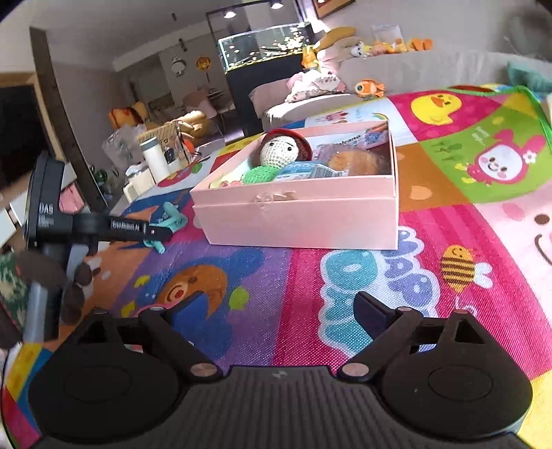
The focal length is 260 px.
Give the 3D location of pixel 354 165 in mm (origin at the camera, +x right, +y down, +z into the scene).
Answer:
(69, -62, 225)

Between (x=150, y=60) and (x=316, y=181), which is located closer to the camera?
(x=316, y=181)

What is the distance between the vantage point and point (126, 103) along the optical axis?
150.13 inches

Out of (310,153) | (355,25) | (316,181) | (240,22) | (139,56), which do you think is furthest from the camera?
(139,56)

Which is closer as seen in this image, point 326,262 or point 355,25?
point 326,262

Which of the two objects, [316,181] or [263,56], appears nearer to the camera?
[316,181]

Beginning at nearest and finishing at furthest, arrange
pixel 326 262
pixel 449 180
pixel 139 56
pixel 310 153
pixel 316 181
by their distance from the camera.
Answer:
pixel 316 181, pixel 326 262, pixel 449 180, pixel 310 153, pixel 139 56

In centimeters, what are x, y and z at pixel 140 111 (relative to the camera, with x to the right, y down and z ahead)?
(-146.4, -128.4, 219.9)

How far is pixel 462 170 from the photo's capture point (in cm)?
27.5

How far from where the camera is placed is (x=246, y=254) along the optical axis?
25.2 centimetres

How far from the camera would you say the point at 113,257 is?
1.058 ft

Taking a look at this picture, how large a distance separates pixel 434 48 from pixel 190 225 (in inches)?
58.85

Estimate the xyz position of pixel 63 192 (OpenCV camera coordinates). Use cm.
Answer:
(-214.7, -40.6, 185.4)

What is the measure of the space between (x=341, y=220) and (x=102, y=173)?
336.4 centimetres

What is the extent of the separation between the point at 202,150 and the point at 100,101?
10.919ft

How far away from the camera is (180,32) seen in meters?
3.54

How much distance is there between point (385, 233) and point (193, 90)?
549.9 centimetres

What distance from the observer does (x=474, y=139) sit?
29.8 cm

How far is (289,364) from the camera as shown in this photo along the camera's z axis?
146mm

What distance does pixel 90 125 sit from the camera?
265.4cm

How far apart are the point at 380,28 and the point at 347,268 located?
1.86m

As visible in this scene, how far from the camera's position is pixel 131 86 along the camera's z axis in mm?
3990

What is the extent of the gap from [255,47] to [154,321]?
267.8 cm
